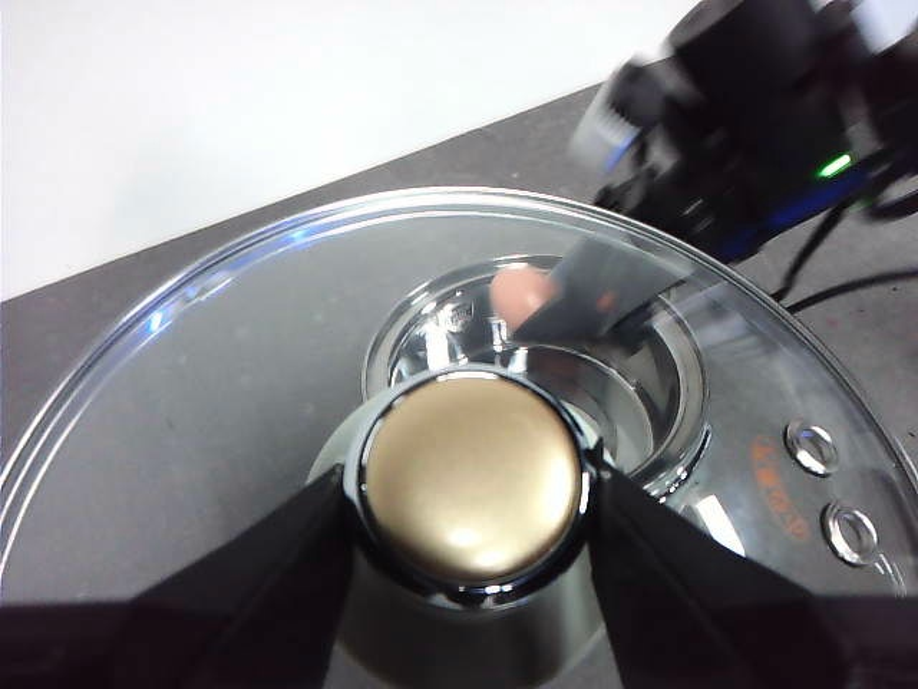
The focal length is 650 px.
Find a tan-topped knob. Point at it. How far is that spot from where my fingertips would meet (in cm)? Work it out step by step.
Where the fingertips would meet: at (469, 476), depth ≈ 13.3 cm
Tan-topped knob: at (474, 465), depth ≈ 10.6 cm
Ahead = object depth - fingertip depth = 10.6 - 13.3 = -2.7 cm
Right of the fingertips ≈ 0.1 cm
Down from the fingertips ≈ -0.7 cm
Distance = √(ahead² + right² + down²) = √((-2.7)² + 0.1² + (-0.7)²) = 2.8 cm
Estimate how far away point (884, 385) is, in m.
0.60
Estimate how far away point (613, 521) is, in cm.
10.4
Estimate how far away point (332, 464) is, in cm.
12.9
